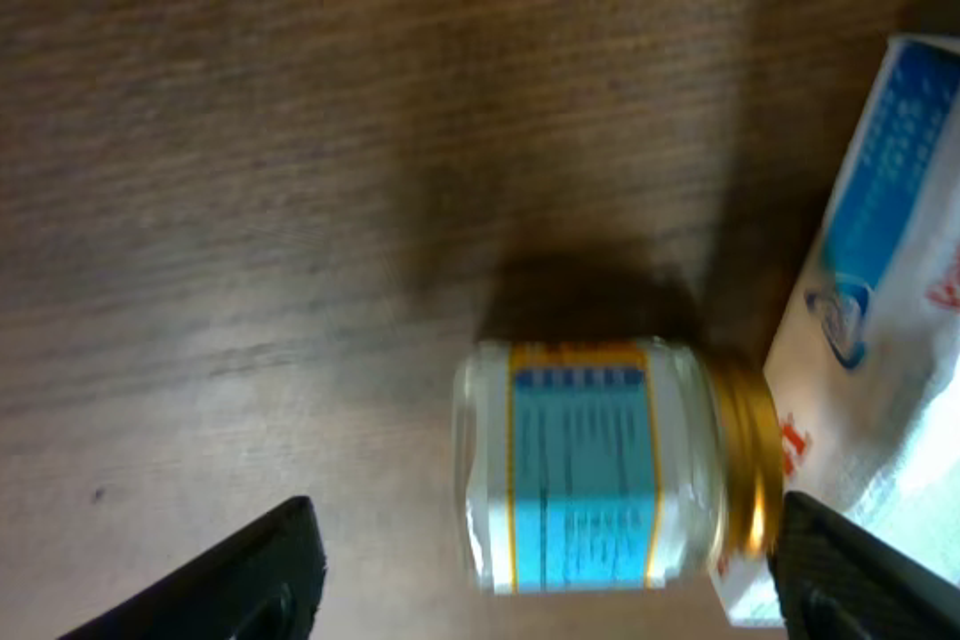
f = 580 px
Which ways, and how much each, should the gripper shift so its fingertips land on the container at (619,477)? [millimetres]
right by 10 mm, up by 14 mm, back by 5 mm

